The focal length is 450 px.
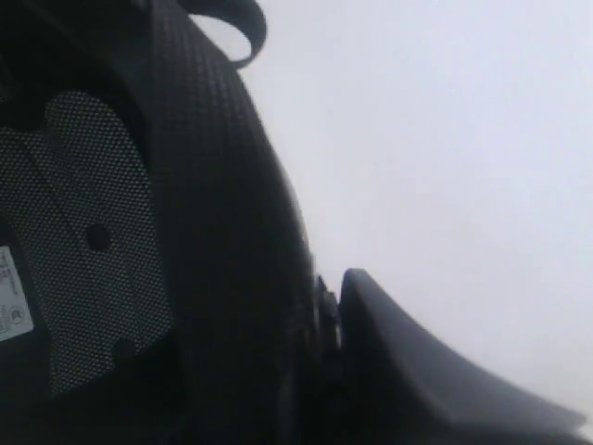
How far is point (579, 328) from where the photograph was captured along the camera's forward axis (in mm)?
747

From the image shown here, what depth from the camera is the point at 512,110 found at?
0.611m

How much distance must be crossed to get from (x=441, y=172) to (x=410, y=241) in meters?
0.104

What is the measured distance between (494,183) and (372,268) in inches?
8.44

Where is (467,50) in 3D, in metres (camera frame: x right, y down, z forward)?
(0.209, -0.184, 0.558)

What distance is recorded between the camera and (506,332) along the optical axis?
2.298 feet

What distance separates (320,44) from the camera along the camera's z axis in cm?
51.8

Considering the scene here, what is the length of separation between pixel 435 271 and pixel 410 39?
1.035ft

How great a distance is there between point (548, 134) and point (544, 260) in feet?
0.638

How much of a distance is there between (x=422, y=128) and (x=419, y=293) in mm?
230

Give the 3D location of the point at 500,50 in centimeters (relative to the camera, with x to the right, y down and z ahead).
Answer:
(24.8, -18.3, 55.6)

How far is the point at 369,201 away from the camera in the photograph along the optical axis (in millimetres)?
604

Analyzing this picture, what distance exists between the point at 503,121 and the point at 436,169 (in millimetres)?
108

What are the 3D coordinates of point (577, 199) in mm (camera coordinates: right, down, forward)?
(419, -3, 684)

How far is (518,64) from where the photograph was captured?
0.564 meters

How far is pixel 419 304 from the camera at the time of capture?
64.9 cm

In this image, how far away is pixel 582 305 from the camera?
0.735 m

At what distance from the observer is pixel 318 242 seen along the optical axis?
0.589 m
